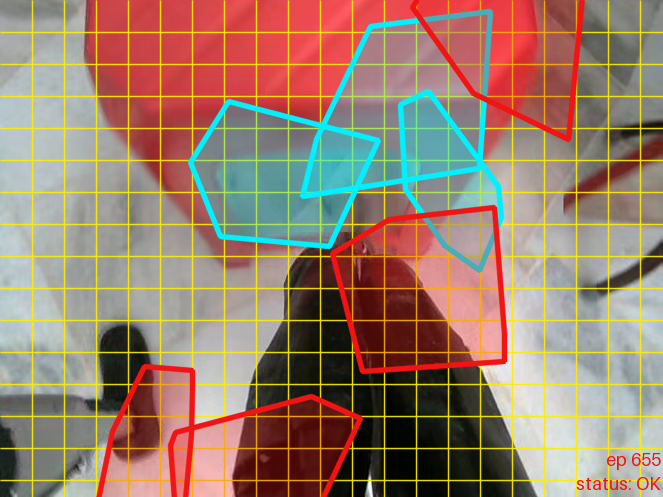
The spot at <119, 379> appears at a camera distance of 576mm.
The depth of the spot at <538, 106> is 702mm.
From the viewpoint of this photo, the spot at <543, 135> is 694mm away.
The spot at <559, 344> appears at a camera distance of 645mm.
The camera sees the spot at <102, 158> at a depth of 684mm.
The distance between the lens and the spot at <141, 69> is 235mm.
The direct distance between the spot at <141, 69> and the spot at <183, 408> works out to 531mm.
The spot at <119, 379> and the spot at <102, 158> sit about 356mm from each other.
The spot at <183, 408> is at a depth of 623mm.
